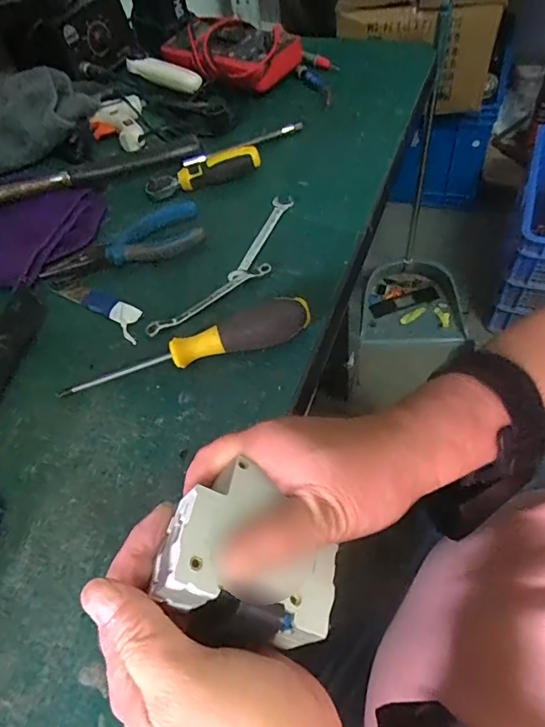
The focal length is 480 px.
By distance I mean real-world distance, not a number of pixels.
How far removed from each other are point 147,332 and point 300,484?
23.2 cm

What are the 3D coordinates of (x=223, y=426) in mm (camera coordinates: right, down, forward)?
(-37, 47, 356)

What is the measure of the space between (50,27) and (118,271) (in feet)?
1.310

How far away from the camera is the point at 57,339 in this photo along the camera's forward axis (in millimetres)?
418

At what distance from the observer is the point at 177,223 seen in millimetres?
459

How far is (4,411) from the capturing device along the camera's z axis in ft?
1.253

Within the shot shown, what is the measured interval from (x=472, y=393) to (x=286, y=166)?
14.25 inches

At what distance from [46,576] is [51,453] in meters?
0.087

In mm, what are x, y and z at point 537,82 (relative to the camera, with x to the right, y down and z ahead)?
(914, -969, 1635)

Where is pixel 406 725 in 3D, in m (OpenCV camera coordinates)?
(0.060, 0.162, 0.218)

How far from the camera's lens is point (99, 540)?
319mm

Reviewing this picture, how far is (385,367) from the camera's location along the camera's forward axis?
134.0 cm

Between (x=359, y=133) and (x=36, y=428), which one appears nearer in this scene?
(x=36, y=428)

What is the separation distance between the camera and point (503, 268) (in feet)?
4.464

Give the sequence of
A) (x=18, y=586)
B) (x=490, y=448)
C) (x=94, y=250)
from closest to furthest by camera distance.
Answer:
1. (x=490, y=448)
2. (x=18, y=586)
3. (x=94, y=250)

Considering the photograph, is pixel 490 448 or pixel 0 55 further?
pixel 0 55

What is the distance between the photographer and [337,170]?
501mm

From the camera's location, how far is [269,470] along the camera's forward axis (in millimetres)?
230

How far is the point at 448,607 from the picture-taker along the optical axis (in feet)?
1.034

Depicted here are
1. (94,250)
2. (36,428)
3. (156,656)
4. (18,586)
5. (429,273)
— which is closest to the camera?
(156,656)

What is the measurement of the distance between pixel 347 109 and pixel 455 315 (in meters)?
0.892

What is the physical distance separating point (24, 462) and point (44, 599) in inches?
3.98

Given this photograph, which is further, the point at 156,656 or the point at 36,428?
the point at 36,428
